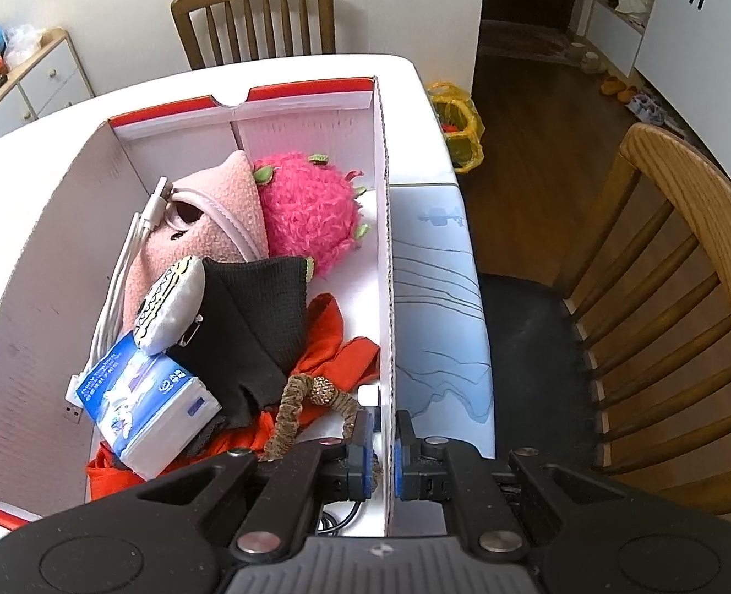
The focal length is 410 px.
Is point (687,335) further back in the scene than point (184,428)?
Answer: yes
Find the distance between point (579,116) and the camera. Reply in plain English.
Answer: The camera is 1668 mm from point (579,116).
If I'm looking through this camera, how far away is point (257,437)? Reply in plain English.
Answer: Somewhere near 194 mm.
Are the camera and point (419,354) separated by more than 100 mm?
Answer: yes
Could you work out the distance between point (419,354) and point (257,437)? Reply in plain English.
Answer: 115 mm
